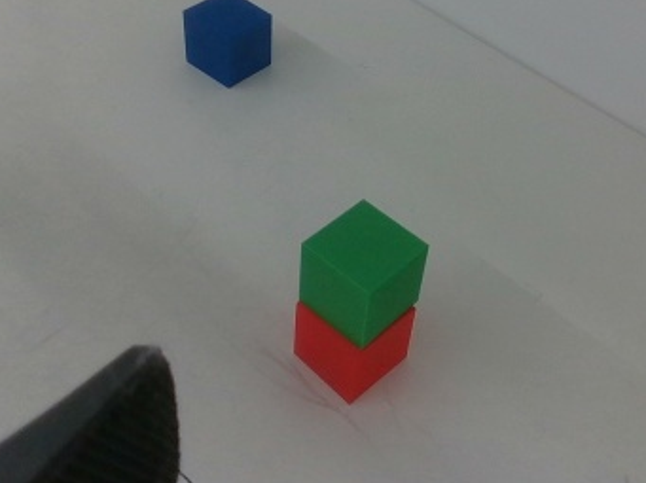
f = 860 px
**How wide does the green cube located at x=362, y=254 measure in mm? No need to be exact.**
The estimated width of the green cube located at x=362, y=254 is 70 mm.

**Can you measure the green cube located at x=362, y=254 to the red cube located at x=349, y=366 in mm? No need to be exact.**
From the green cube located at x=362, y=254 to the red cube located at x=349, y=366 it is 77 mm.

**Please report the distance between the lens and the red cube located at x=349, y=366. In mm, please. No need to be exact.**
The camera sees the red cube located at x=349, y=366 at a depth of 495 mm.

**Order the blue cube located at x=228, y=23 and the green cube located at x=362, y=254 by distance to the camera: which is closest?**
Between the blue cube located at x=228, y=23 and the green cube located at x=362, y=254, the one closer to the camera is the green cube.

